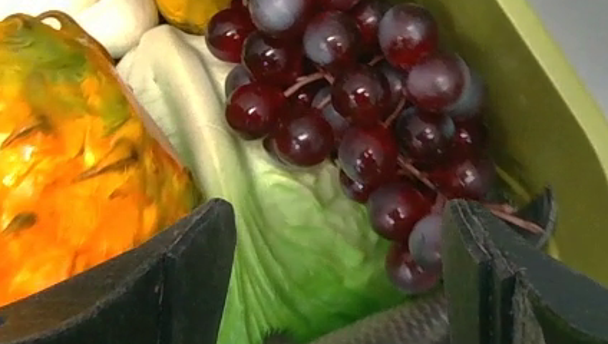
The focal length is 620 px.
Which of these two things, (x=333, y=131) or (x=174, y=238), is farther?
(x=333, y=131)

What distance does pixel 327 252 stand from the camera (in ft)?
0.785

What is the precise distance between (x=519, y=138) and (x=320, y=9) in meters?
0.081

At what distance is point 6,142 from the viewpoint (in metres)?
0.145

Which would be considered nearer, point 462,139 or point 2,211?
point 2,211

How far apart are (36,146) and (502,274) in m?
0.108

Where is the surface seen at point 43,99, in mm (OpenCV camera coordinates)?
(-61, -17, 153)

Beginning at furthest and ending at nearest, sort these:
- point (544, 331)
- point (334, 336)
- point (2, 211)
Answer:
point (334, 336) > point (2, 211) > point (544, 331)

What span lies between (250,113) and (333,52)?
0.117ft

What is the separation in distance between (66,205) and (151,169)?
24 mm

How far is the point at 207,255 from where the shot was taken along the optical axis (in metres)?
0.127

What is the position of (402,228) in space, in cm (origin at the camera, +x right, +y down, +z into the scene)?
(3.4, 1.9, 21.0)

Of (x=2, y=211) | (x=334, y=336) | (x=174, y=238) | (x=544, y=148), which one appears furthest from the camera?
(x=334, y=336)

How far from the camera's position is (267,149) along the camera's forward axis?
225mm

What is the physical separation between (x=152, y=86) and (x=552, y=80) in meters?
0.149

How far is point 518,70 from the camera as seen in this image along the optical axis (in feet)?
0.604

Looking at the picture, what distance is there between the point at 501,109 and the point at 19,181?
0.148 meters

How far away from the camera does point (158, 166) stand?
0.172 metres

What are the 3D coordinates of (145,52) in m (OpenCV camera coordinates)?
(-0.062, -0.048, 0.254)

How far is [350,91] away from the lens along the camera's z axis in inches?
8.11

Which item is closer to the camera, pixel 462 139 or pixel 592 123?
pixel 592 123

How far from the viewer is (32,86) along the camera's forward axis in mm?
154

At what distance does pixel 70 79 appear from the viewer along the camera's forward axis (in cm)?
16.0
